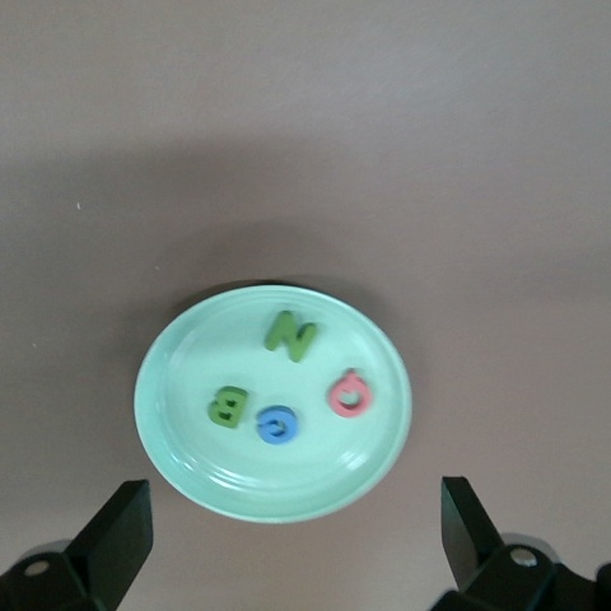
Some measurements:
- Before the grasp: does the green plate fit within a 30 centimetres grip aperture?
- Yep
